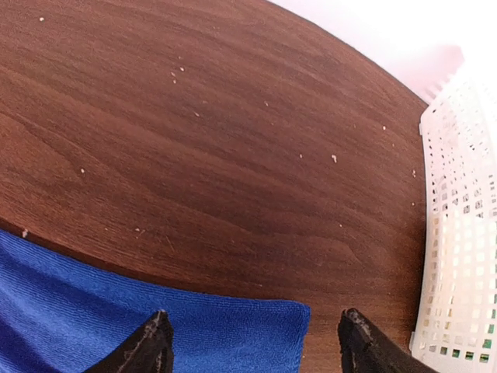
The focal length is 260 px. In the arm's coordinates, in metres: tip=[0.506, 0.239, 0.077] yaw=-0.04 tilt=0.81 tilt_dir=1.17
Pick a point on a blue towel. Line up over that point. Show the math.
Blue towel: pixel (67, 311)
Spot straight below the gripper: (223, 308)
Error right in the picture ~ -0.091 m
Error up in the picture ~ -0.008 m
Picture right, in the arm's axes = (cos(yaw), sin(yaw)) = (cos(-0.04), sin(-0.04)) = (0.999, -0.040)
Picture up, in the arm's axes = (-sin(yaw), cos(yaw)) = (0.040, 0.999)
Move = error right * picture right + error up * picture up = -0.091 * (0.999, -0.040) + (-0.008) * (0.040, 0.999) = (-0.091, -0.004) m
Goal = tip + move = (0.506, 0.239) + (-0.091, -0.004) = (0.415, 0.235) m
Length of the move = sqrt((-0.091)**2 + (-0.004)**2) = 0.091 m
Lined up to begin with (within 0.02 m)? 0.091 >= 0.02, so no
